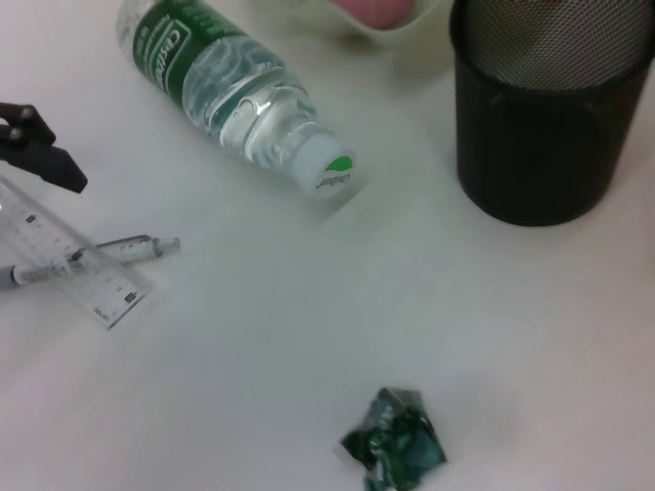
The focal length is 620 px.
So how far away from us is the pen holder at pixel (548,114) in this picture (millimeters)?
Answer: 240 mm
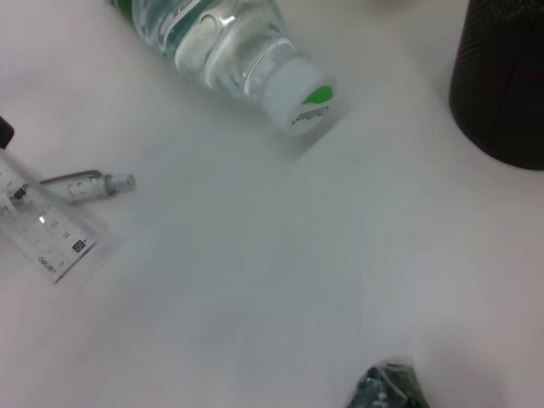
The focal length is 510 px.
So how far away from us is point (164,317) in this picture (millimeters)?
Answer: 236 mm
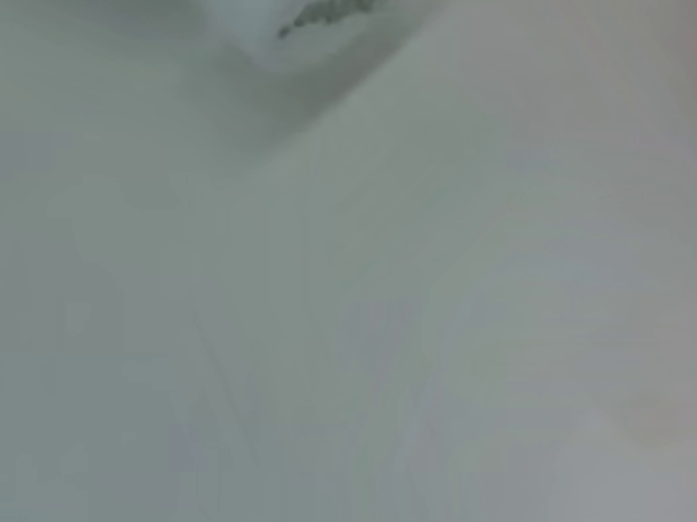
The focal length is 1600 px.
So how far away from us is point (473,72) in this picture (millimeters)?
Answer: 250 mm
